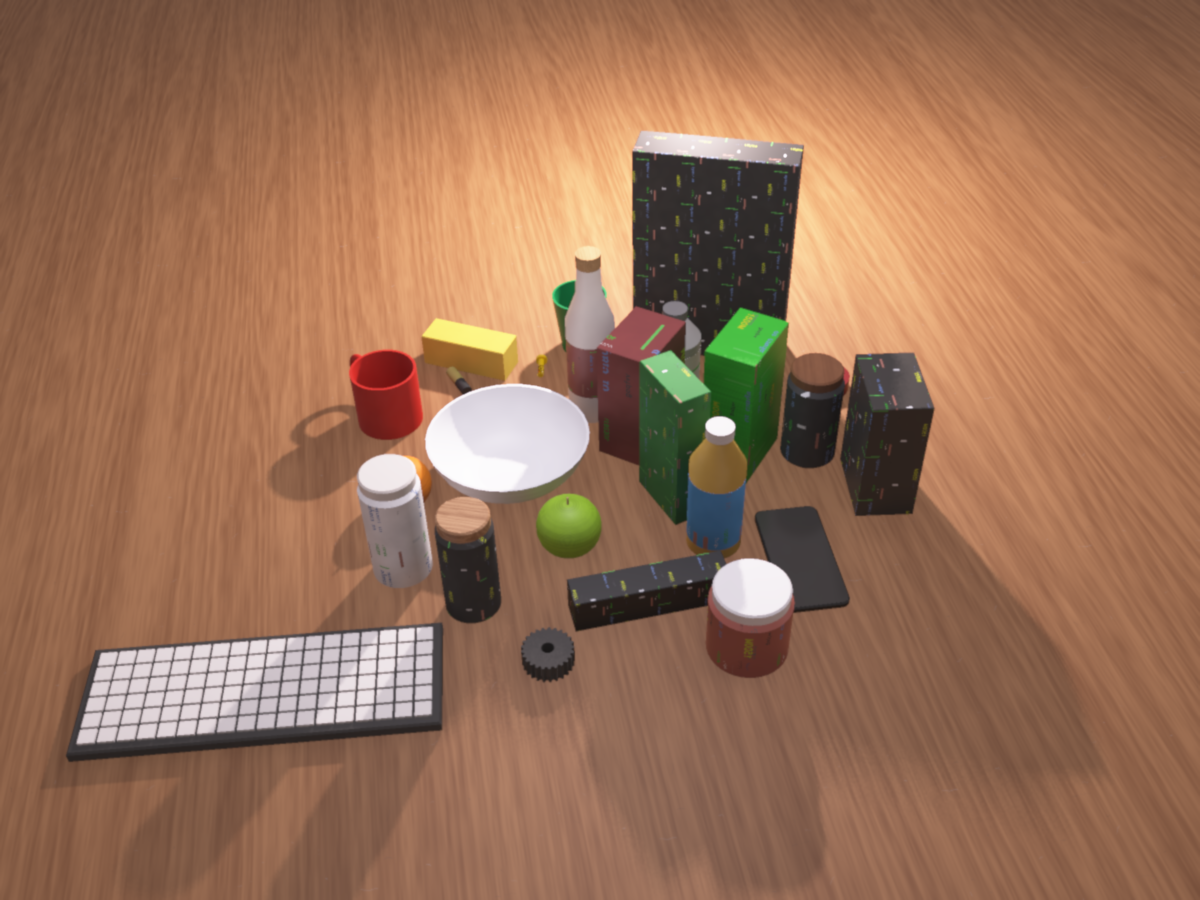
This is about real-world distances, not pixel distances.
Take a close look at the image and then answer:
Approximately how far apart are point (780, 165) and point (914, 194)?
59.5 centimetres

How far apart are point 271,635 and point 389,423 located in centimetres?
32.7

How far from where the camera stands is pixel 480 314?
1.734 meters

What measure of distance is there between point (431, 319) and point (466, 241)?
0.206 m

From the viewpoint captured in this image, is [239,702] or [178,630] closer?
[239,702]

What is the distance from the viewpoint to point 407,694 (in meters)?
1.219

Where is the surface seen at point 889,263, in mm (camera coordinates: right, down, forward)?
(426, -274, 1812)

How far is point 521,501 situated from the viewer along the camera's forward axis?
1.404 metres

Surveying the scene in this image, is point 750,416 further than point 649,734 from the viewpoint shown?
Yes

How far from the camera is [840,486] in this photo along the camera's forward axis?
1.456 m

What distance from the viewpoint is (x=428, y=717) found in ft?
3.940

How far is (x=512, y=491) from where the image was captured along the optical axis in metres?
1.374

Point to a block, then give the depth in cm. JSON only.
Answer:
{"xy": [470, 349], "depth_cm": 160.4}

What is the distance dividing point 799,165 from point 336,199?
853 millimetres

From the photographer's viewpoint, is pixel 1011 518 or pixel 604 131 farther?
pixel 604 131

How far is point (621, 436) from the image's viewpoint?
147.3 centimetres

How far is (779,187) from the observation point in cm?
146.4

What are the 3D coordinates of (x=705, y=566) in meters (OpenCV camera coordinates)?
(0.112, 0.123, 1.305)
